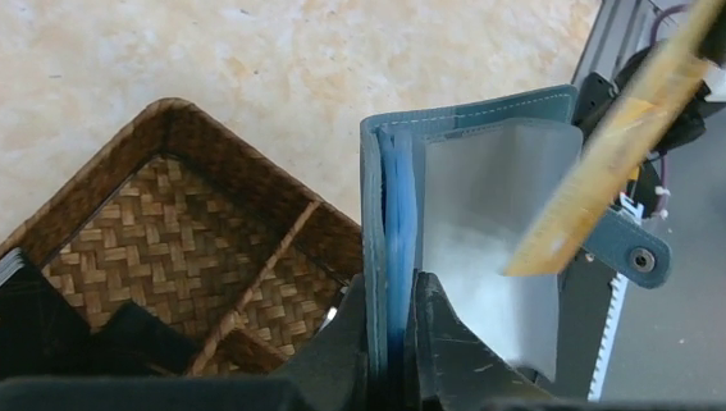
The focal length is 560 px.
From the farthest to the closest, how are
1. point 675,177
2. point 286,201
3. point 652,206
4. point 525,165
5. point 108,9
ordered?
point 675,177, point 652,206, point 108,9, point 286,201, point 525,165

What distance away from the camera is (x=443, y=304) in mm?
120

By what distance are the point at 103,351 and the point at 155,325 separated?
36 millimetres

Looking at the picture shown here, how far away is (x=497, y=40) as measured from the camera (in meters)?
0.593

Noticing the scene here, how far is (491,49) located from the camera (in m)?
0.583

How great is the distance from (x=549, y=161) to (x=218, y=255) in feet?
0.898

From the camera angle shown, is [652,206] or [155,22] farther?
[652,206]

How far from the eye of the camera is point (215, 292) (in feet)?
1.251

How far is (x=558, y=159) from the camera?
0.175 metres

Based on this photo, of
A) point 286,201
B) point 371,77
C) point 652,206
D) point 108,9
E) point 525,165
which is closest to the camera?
point 525,165

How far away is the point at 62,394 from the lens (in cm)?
3.5

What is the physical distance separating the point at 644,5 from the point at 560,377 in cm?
55.1

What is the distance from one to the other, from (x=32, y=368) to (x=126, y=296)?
6.7 centimetres

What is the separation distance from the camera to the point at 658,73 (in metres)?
0.126

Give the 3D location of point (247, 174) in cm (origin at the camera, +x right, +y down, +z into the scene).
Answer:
(-7.5, -2.0, 37.0)

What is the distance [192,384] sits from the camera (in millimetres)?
34

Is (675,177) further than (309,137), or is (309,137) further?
(675,177)

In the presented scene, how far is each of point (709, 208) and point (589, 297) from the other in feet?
0.810

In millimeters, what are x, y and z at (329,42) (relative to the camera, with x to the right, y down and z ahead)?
(-29, -146, 503)

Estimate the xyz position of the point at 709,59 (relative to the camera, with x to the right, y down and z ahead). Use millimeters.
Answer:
(85, -36, 130)

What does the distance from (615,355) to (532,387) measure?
1.557 feet

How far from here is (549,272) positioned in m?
0.182
